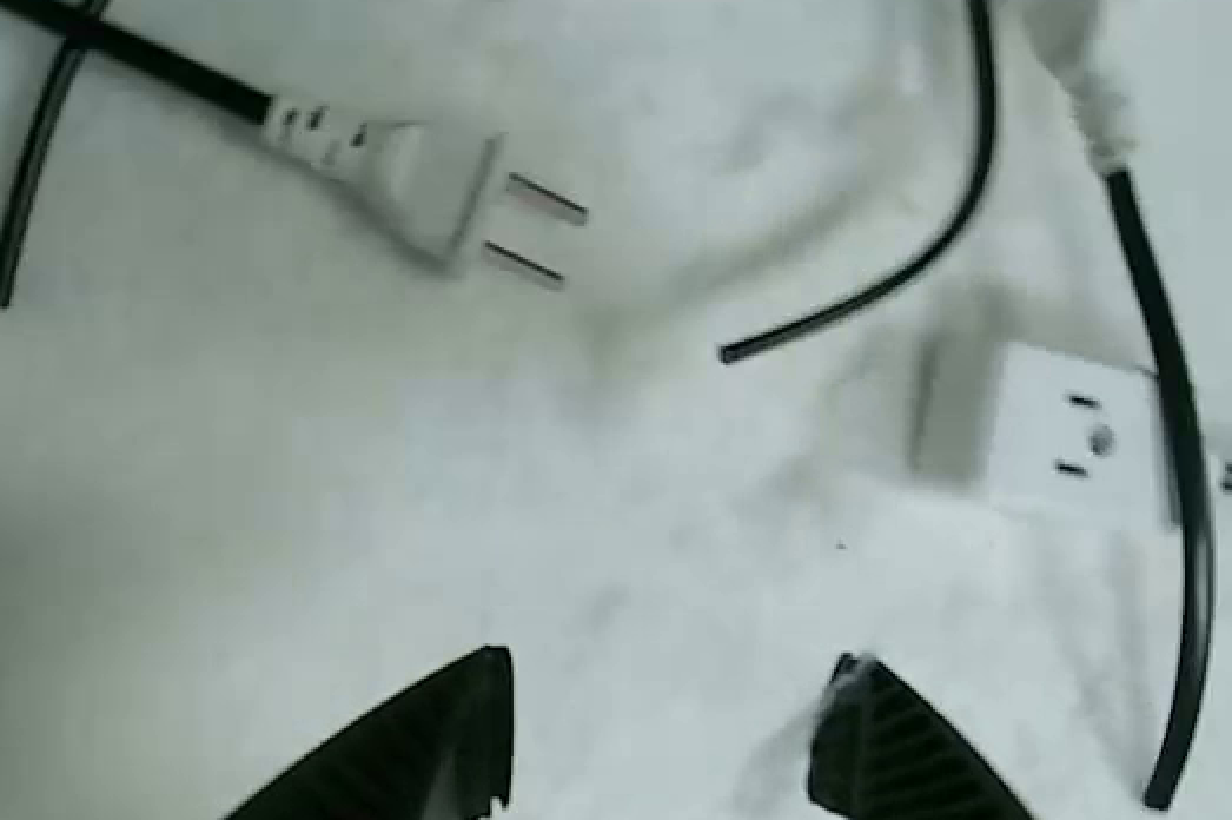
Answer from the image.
Cutting the photo along a vertical line between the white two-prong plug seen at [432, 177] and the white outlet socket, which half, right or left, would the white outlet socket end up in?
right
Suppose the white outlet socket and the white two-prong plug swapped positions. From the camera's view, which side of the white two-prong plug would the white outlet socket sit on, left or right?
left
